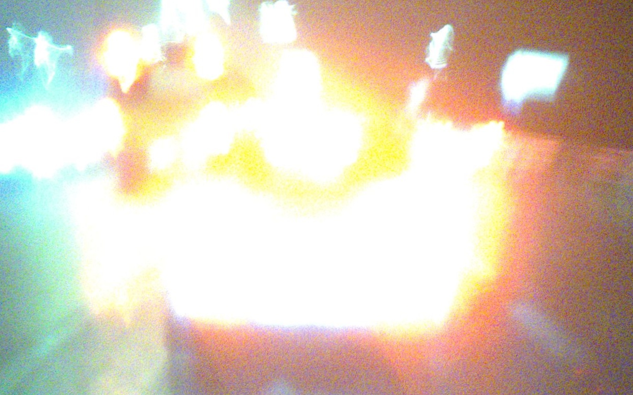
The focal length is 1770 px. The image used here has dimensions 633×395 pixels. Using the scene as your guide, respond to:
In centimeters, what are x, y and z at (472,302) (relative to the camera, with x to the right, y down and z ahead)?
(88, 59, 993)

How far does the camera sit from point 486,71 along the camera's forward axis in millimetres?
54480

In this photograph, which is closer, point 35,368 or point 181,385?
point 181,385

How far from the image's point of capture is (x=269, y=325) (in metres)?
9.71

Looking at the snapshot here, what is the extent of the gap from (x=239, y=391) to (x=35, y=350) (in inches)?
80.1

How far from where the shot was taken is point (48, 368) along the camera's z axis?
418 inches

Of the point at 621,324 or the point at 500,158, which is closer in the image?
the point at 621,324

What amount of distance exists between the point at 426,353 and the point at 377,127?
1.44 metres

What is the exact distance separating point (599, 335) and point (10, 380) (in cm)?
438

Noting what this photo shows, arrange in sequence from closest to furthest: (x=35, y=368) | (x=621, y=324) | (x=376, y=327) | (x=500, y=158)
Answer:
(x=376, y=327)
(x=35, y=368)
(x=621, y=324)
(x=500, y=158)

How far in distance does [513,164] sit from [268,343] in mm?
31813

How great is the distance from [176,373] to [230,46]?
1116 inches

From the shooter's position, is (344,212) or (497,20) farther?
(497,20)

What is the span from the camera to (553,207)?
5480 centimetres

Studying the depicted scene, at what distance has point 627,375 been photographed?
10623mm

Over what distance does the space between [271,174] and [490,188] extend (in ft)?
104

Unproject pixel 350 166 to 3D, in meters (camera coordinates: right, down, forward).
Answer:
(0.19, -0.17, 9.92)

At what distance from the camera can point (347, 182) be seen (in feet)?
32.2

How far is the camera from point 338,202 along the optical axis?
32.1ft

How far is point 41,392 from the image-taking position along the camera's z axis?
9.77 metres

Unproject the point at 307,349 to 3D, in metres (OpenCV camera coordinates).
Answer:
(-0.05, 0.84, 9.78)

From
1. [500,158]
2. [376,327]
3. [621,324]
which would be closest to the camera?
[376,327]

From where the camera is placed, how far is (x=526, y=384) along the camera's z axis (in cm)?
991
